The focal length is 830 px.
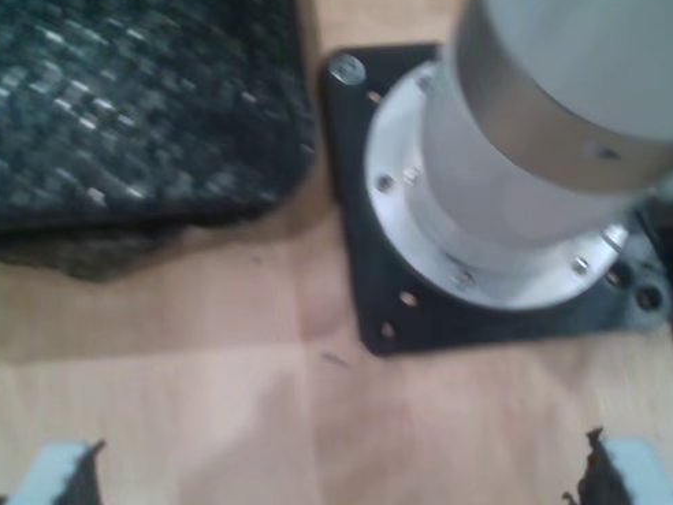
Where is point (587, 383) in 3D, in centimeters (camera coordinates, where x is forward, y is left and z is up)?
(37.1, -11.2, -5.8)

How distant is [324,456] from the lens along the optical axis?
352 mm

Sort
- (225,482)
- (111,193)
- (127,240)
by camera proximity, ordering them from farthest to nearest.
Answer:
(225,482) > (127,240) > (111,193)

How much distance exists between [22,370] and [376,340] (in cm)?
14.6

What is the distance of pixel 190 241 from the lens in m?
0.37

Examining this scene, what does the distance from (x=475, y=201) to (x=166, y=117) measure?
0.11 m

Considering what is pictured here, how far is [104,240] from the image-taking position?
1.006 feet

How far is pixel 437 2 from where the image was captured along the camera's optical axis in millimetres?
414

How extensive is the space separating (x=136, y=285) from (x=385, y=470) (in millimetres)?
132

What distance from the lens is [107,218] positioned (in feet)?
0.90

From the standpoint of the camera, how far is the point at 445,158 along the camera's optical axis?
1.016 ft

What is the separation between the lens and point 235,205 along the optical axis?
279 millimetres

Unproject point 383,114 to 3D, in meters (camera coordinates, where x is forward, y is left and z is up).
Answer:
(0.381, -0.022, 0.063)

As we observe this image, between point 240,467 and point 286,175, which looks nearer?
point 286,175

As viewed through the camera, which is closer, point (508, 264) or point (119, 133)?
point (119, 133)

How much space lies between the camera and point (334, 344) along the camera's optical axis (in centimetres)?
36.3

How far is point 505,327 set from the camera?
1.208ft

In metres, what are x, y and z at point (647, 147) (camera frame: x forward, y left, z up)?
(0.226, -0.085, 0.029)

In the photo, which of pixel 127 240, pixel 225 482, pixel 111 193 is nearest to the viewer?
pixel 111 193

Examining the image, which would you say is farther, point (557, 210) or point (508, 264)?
point (508, 264)

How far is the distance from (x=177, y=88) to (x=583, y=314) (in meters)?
0.20

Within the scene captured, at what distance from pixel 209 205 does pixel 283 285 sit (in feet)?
0.32

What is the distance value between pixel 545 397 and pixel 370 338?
82 mm
